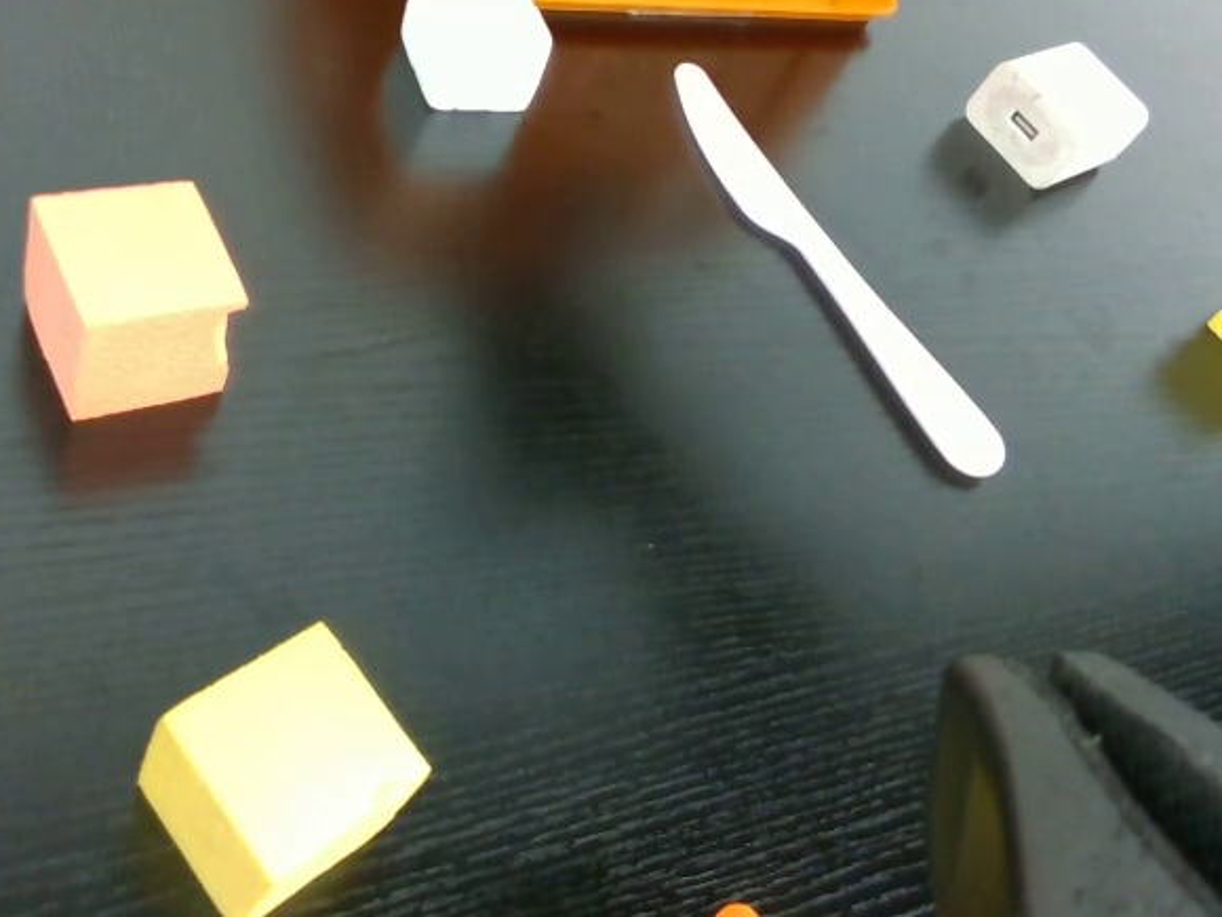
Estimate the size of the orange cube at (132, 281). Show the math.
Real size ≈ 5.1 cm
Edge pixels: (114, 187), (156, 403)
Size in the image = √((156 - 114)² + (403 - 187)²) = 220 px
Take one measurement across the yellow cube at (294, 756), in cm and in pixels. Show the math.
Real size ≈ 4.8 cm
Edge pixels: (176, 842), (378, 697)
Size in the image = √((378 - 176)² + (842 - 697)²) = 249 px
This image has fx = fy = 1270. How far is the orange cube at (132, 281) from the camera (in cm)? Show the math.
Depth = focal length × real size / size in the image = 1270 × 5.1 / 220 = 29.4 cm
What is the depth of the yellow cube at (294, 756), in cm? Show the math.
Depth = focal length × real size / size in the image = 1270 × 4.8 / 249 = 24.5 cm
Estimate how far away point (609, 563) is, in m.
0.330
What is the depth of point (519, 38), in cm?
40.5
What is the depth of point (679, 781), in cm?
30.0
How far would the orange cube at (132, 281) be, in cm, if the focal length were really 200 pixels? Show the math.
Depth = focal length × real size / size in the image = 200 × 5.1 / 220 = 4.6 cm
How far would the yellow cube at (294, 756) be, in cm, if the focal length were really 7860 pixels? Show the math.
Depth = focal length × real size / size in the image = 7860 × 4.8 / 249 = 151.5 cm
